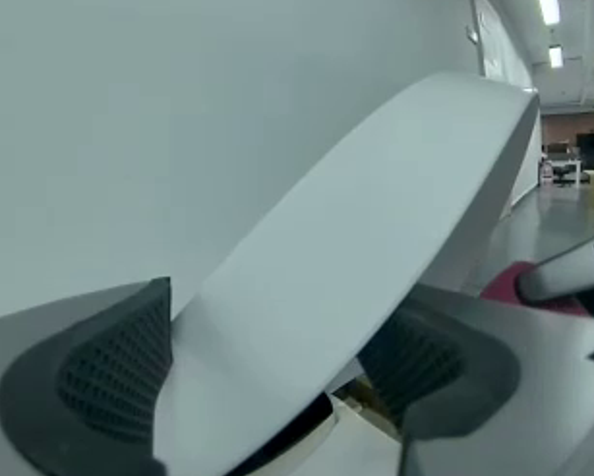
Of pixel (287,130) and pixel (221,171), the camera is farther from pixel (287,130).
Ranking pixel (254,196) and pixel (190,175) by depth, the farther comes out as pixel (254,196).
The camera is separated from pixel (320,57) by 69.1 cm.
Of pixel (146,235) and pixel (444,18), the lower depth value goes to pixel (146,235).
